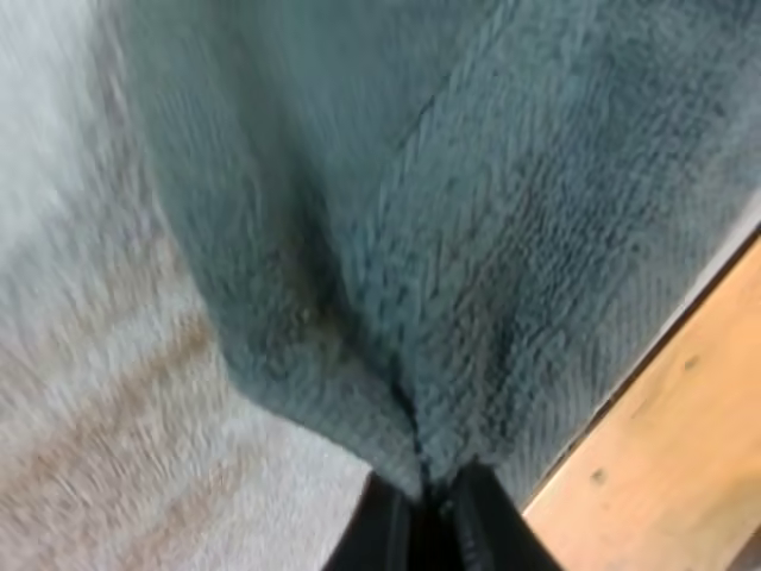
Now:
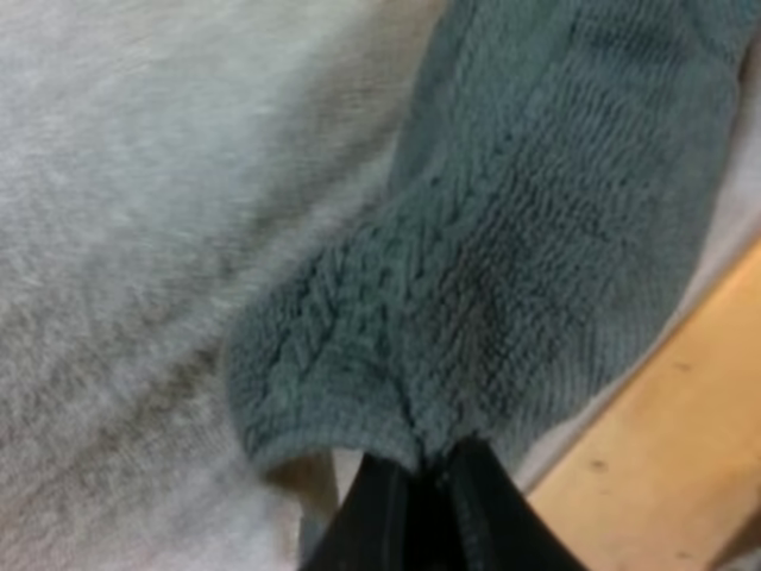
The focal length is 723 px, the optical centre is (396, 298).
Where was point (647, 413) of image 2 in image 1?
[649, 417]
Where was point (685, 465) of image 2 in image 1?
[691, 473]
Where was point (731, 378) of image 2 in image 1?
[738, 377]
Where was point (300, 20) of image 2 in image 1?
out of view
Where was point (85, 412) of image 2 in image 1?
[16, 433]
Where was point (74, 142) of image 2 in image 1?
out of view
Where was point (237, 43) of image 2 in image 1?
out of view
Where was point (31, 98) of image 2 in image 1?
out of view
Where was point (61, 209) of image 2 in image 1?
out of view
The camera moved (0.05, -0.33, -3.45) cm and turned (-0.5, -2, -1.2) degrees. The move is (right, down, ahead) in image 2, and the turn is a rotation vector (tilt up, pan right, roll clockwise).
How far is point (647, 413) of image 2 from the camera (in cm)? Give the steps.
In image 1: (649, 417)
Lens distortion: small
Without the rotation = (649, 417) rotated by (0.5, 2, 1.2) degrees = (675, 418)
Shift in x = 675 - 647 = 28 px
Pixels from centre = 675 - 396 = 279 px
Depth = (focal length * move right - pixels from centre * move ahead) / shift = (723 * 0.05 - 279 * (-3.45)) / 28 = (36.15 - (-962.55)) / 28 = 998.7 / 28 = 35.7 cm
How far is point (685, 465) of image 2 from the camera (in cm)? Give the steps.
In image 1: (691, 473)
Lens distortion: small
Without the rotation = (691, 473) rotated by (0.5, 2, 1.2) degrees = (716, 475)
Shift in x = 716 - 685 = 31 px
Pixels from centre = 716 - 396 = 320 px
Depth = (focal length * move right - pixels from centre * move ahead) / shift = (723 * 0.05 - 320 * (-3.45)) / 31 = (36.15 - (-1104)) / 31 = 1140.15 / 31 = 36.8 cm
